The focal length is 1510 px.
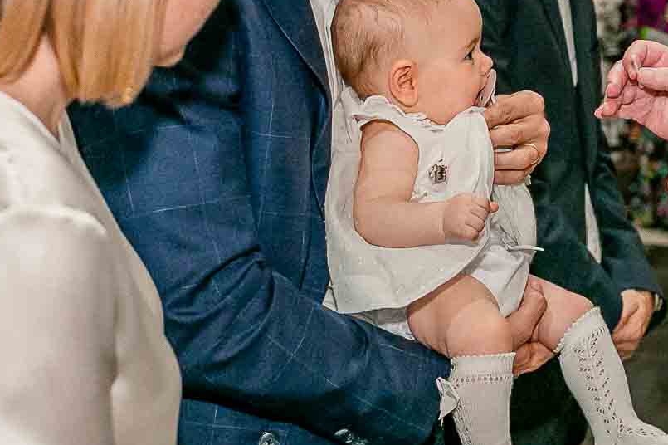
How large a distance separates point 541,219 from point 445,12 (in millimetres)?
425

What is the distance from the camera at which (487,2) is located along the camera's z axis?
8.12 feet

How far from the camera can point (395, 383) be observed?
1850 millimetres

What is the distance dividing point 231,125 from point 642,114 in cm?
89

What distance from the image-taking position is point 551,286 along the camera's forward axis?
2.35 meters

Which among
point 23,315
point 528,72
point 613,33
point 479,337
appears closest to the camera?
point 23,315

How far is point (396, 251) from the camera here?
6.80 feet

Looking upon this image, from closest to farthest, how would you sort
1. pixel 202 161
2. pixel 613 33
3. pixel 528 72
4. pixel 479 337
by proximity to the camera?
pixel 202 161
pixel 479 337
pixel 528 72
pixel 613 33

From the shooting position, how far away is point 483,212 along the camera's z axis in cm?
201

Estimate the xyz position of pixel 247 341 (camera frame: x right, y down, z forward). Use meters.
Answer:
(-0.09, 0.13, 1.71)

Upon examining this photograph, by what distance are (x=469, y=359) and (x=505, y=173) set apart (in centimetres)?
34

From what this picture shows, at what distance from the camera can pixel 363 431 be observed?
6.06ft

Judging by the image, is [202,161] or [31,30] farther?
[202,161]

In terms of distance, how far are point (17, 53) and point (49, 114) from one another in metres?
0.09

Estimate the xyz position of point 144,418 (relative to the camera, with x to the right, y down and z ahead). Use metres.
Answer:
(-0.16, 0.16, 1.32)

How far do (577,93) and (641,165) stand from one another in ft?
16.9

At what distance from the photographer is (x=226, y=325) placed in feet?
5.58

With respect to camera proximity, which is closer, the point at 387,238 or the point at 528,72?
the point at 387,238

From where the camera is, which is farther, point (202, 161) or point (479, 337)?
point (479, 337)

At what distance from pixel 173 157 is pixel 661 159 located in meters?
6.24

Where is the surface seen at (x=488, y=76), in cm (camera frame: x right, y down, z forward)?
(23, -22, 225)

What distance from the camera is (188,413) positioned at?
72.7 inches

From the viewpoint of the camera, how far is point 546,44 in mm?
2556
